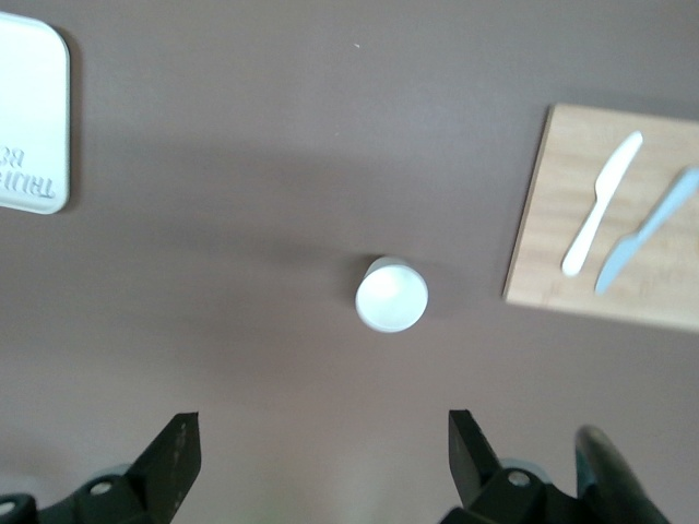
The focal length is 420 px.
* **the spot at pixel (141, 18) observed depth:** 48 centimeters.
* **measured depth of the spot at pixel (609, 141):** 48 centimeters.
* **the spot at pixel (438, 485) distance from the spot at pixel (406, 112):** 53 centimeters.
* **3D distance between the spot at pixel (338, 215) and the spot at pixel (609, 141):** 33 centimeters.
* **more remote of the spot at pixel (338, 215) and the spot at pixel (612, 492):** The spot at pixel (338, 215).
